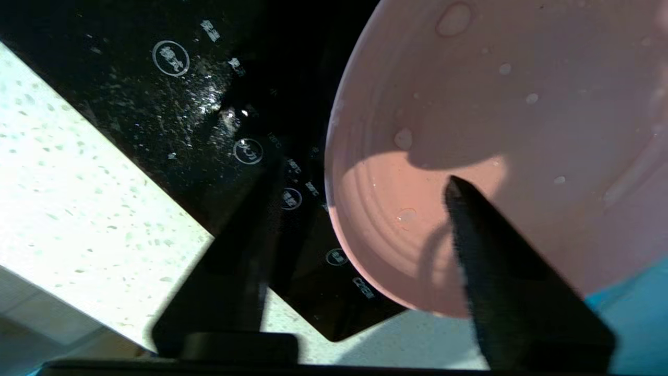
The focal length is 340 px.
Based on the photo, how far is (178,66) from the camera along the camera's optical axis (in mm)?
126

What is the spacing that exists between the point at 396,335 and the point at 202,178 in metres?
0.17

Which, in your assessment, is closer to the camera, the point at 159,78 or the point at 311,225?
the point at 159,78

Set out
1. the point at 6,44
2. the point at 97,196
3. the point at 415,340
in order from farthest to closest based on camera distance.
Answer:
the point at 415,340 → the point at 97,196 → the point at 6,44

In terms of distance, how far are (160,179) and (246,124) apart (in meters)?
0.05

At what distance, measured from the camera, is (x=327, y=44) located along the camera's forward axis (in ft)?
0.42

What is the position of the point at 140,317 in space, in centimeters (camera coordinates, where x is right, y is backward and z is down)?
(-11.9, -20.5, 7.7)

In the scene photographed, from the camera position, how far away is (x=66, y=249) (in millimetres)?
170

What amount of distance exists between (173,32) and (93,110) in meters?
0.05

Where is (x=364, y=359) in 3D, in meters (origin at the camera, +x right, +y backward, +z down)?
(0.021, -0.255, 0.127)

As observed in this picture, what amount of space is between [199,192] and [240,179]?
0.02 metres

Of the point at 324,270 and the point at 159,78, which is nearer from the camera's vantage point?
the point at 159,78

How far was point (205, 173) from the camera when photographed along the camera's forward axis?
15.3 centimetres

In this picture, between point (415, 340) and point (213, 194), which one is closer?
point (213, 194)

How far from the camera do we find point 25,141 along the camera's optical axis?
137 mm

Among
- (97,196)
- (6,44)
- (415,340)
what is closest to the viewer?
(6,44)

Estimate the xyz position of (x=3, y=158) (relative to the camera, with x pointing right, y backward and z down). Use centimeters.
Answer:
(-13.9, -14.0, -1.4)

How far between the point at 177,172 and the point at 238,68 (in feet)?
0.18

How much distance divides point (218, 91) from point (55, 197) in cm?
9.5

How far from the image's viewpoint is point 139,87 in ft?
0.42

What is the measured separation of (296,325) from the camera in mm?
226

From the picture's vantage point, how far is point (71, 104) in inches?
5.06

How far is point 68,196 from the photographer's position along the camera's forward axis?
0.503ft
